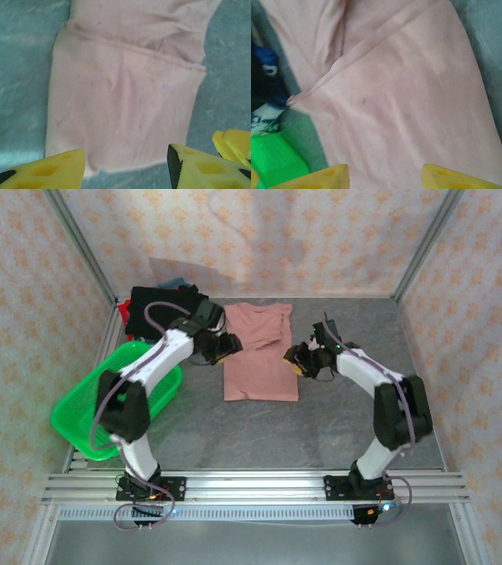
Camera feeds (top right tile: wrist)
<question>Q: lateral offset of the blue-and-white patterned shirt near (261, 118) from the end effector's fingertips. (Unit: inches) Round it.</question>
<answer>It's 10in to the left.</answer>
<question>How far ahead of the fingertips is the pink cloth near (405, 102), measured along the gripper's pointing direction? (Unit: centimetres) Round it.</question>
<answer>8cm or so.</answer>
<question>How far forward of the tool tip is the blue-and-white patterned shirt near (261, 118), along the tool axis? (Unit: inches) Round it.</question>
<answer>The blue-and-white patterned shirt near (261, 118) is 10in ahead.</answer>
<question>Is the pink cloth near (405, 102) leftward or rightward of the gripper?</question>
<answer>My answer: right.</answer>
